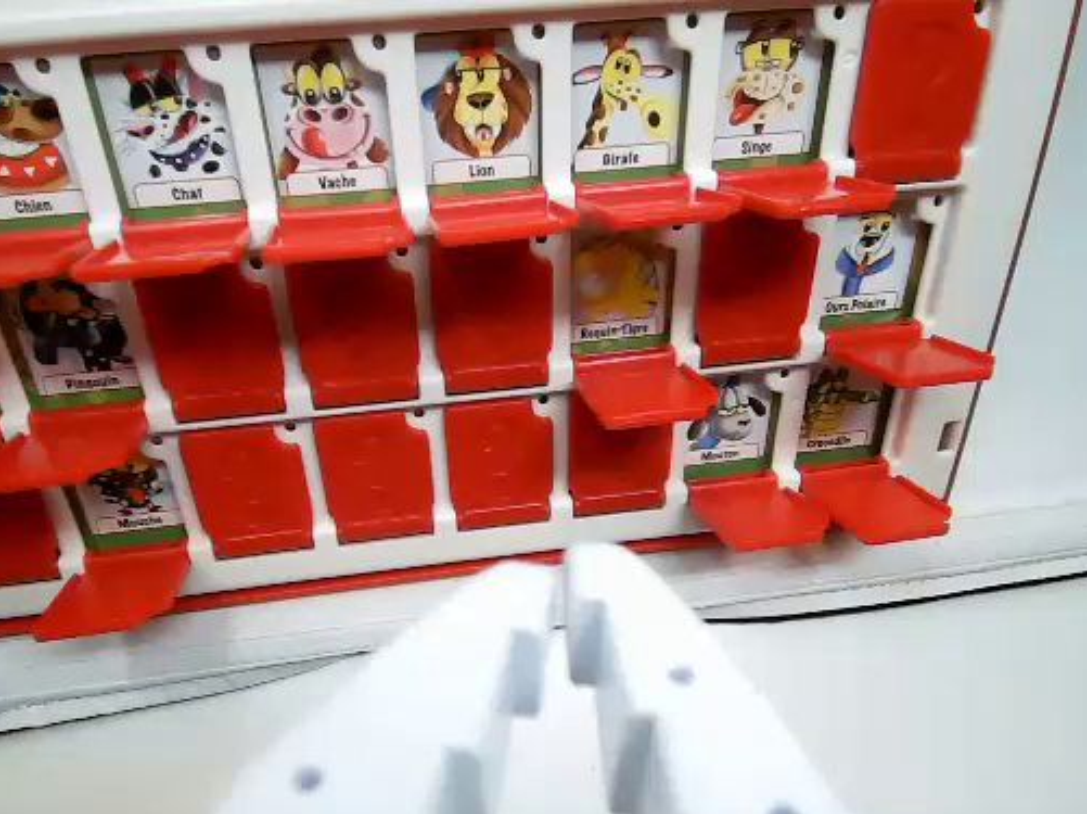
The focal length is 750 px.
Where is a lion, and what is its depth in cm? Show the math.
Location: (482, 98)
Edges: (445, 75), (520, 134)
Size in pixels = sqrt((520 - 445)**2 + (134 - 75)**2) = 95 px
True size ~ 1.9 cm
Distance = focal length * true size / size in pixels = 750 * 1.9 / 95 = 15.0 cm
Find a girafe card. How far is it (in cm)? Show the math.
Location: (628, 66)
Edges: (573, 102), (682, 102)
Size in pixels = 682 - 573 = 109 px
True size ~ 2.4 cm
Distance = focal length * true size / size in pixels = 750 * 2.4 / 109 = 16.5 cm
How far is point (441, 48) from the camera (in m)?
0.152
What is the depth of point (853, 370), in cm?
20.0
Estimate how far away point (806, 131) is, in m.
0.170
